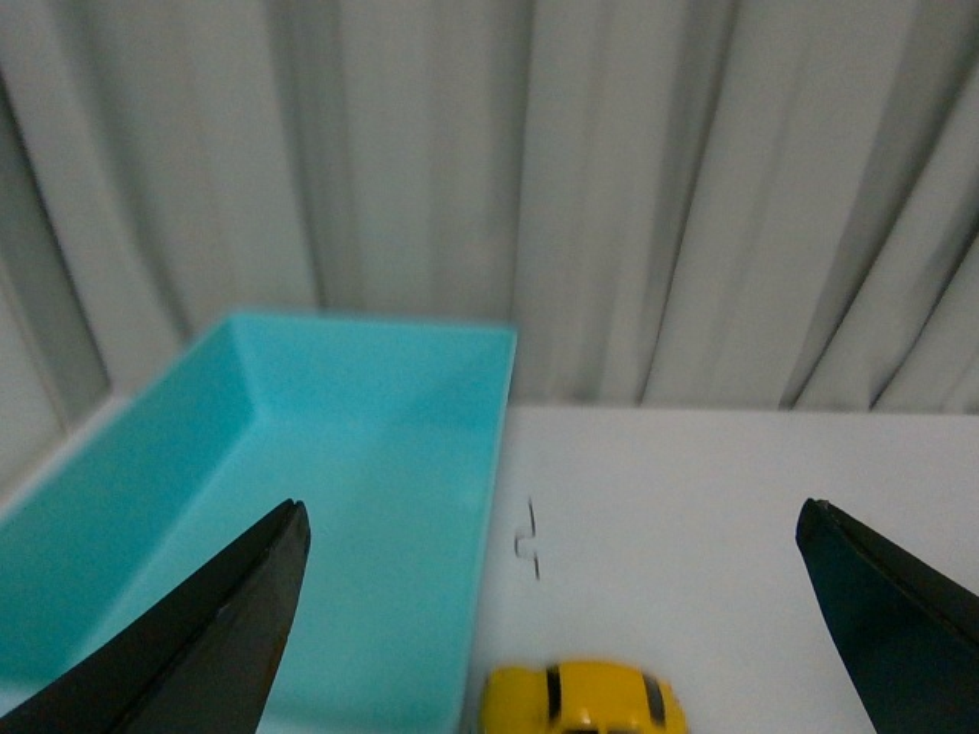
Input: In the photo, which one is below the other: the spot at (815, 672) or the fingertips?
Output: the spot at (815, 672)
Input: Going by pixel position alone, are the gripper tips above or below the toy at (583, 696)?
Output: above
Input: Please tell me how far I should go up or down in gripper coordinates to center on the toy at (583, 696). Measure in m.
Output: down by 0.22 metres
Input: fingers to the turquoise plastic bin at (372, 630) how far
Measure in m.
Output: 0.31 metres
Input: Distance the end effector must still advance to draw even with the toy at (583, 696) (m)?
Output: 0.11 metres
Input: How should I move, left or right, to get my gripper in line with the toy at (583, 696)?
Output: right
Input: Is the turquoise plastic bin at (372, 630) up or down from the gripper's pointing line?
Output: down
